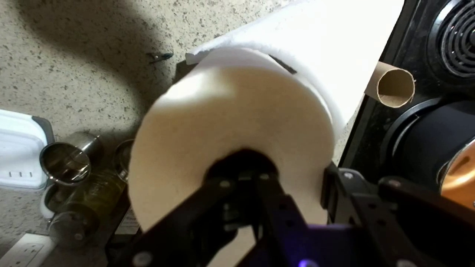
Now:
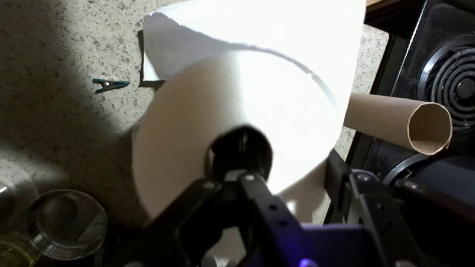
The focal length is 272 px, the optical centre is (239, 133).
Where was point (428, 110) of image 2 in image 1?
[395, 74]
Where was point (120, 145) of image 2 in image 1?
hidden
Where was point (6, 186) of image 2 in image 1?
[96, 137]
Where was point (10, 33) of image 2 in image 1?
[83, 23]
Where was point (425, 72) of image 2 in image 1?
[437, 23]
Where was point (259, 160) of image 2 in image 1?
moved
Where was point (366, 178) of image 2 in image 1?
on the gripper
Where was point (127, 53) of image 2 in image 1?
[169, 30]
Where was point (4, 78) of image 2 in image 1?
[83, 58]
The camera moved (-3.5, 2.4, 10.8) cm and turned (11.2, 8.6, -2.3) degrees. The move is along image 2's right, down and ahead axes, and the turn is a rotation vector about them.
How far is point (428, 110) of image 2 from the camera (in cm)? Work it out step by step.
Same point in image 1: (395, 74)
Lens distortion: small
With the camera's turn undone = (395, 74) rotated by (-11.2, -8.6, 2.3) degrees = (343, 135)
Shift in x = 343 - 428 = -85 px
Pixels from centre = 343 - 239 = 104 px
Depth = (focal length · move right - pixels from centre · move ahead) / shift = (272 · (-3.5) - 104 · 10.8) / (-85) = (-952 - 1123.2) / (-85) = -2075.2 / (-85) = 24.4 cm
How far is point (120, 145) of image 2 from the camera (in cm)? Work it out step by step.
Same point in image 1: hidden, so can't triangulate
Depth ≈ 47.0 cm
